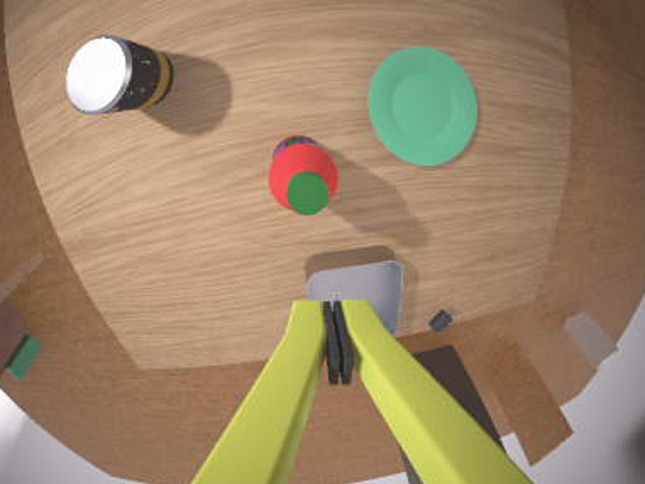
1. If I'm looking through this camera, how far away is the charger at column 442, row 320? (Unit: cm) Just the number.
44.9
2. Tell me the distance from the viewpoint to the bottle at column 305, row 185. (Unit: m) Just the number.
0.193
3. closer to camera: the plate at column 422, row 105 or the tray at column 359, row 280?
plate
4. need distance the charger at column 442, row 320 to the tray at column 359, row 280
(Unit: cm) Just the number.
17.7
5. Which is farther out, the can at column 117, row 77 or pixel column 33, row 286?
pixel column 33, row 286
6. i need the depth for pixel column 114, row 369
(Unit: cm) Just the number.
144.4
